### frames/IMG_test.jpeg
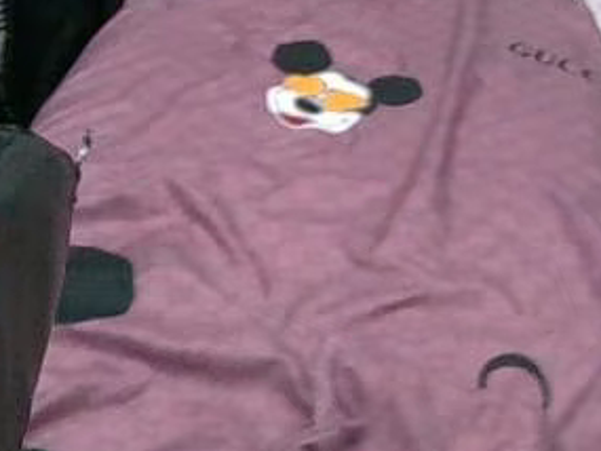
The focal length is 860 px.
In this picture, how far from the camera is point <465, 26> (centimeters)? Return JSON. {"value_cm": 82.7}
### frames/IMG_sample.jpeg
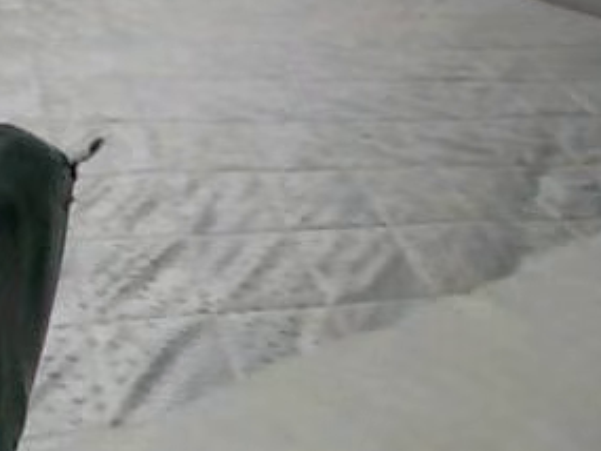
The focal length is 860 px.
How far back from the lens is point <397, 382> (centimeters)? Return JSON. {"value_cm": 45.5}
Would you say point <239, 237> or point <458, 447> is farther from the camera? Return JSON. {"value": "point <239, 237>"}
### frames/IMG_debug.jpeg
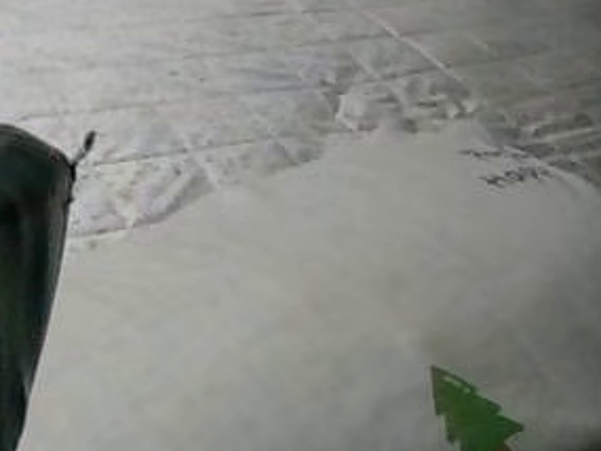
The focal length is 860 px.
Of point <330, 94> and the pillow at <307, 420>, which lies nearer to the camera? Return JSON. {"value": "pillow at <307, 420>"}
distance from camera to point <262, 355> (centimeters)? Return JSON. {"value_cm": 40.5}
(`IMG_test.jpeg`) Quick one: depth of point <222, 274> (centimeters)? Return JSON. {"value_cm": 56.4}
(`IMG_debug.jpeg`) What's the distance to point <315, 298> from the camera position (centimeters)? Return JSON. {"value_cm": 44.2}
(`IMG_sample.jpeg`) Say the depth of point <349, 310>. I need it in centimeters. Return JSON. {"value_cm": 70.4}
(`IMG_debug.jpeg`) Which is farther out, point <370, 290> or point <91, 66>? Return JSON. {"value": "point <91, 66>"}
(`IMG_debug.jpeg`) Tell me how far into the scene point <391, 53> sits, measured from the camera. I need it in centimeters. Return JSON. {"value_cm": 105.2}
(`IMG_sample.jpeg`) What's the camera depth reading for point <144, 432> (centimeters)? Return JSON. {"value_cm": 44.3}
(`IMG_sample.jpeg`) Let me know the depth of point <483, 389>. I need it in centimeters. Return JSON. {"value_cm": 44.6}
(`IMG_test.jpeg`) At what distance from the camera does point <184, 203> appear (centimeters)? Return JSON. {"value_cm": 61.2}
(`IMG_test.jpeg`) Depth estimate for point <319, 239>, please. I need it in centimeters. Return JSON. {"value_cm": 59.5}
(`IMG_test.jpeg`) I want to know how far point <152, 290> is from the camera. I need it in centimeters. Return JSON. {"value_cm": 54.6}
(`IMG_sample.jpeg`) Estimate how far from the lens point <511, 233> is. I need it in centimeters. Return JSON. {"value_cm": 82.6}
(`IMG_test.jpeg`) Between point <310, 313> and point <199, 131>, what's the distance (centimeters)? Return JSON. {"value_cm": 21.0}
